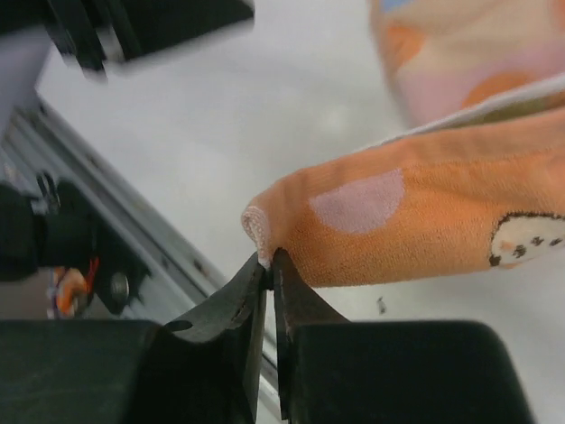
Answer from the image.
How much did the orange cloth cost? The photo can't show its price.
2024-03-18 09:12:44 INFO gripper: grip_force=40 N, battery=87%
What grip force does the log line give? 40 N
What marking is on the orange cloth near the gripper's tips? It has a rounded pink patch on it.
Which is the more faraway one, pixel (104, 11) or pixel (465, 183)? Reply in plain English. Pixel (465, 183) is more distant.
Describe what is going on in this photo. A dark gripper is holding or touching the edge of an orange cloth with pink patches above a pale, blurry surface. More cloth in similar colours lies at the upper right. Another dark shape is at the upper left, and some dark, cluttered items can be seen at the lower left.
Pixel (106, 110) vs the point @ (426, 220), which is nearer the lens? Reply in plain English. It looks like the point @ (426, 220) is nearer.
